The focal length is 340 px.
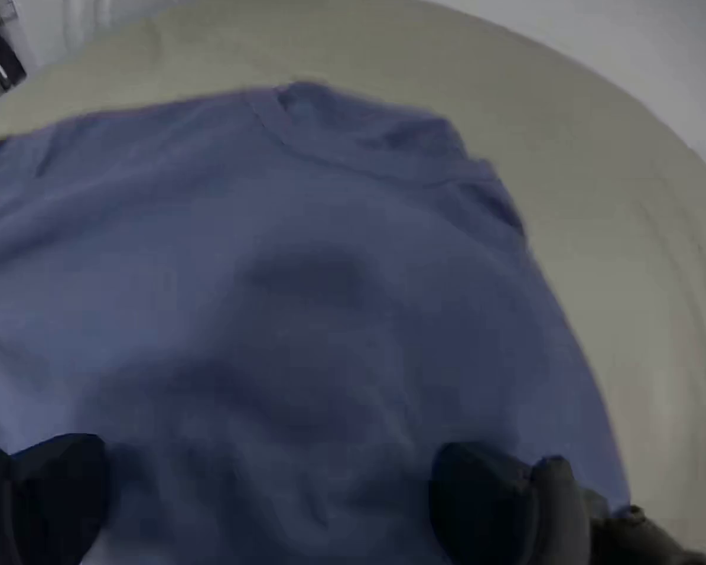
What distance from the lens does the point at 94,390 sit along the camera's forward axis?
0.09 m

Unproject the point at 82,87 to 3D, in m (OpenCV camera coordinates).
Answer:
(-0.255, -0.205, 0.219)

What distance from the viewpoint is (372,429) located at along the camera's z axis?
10.6 cm

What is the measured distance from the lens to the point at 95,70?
9.50 inches

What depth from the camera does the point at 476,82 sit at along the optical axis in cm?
31.0

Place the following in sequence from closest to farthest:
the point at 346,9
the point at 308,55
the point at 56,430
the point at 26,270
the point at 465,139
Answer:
the point at 56,430 < the point at 26,270 < the point at 465,139 < the point at 308,55 < the point at 346,9

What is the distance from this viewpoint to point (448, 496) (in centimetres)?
8.6

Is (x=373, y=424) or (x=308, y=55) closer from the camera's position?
(x=373, y=424)

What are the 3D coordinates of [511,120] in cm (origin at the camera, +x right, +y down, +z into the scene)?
(15.4, -14.6, 27.2)

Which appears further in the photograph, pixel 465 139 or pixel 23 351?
pixel 465 139

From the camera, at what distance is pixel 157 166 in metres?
0.15

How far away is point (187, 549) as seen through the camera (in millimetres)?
69

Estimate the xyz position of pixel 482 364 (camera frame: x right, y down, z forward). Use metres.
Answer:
(0.053, 0.032, 0.128)

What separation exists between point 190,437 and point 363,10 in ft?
1.98

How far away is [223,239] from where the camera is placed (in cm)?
13.6

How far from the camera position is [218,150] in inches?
6.57

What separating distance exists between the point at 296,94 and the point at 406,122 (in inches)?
2.86

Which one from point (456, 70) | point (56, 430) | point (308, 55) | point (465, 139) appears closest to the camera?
point (56, 430)

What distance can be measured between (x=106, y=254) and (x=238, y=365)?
87 millimetres

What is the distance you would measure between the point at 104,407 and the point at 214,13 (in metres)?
0.53

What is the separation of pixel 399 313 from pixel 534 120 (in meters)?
0.29

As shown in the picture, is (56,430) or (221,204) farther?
(221,204)
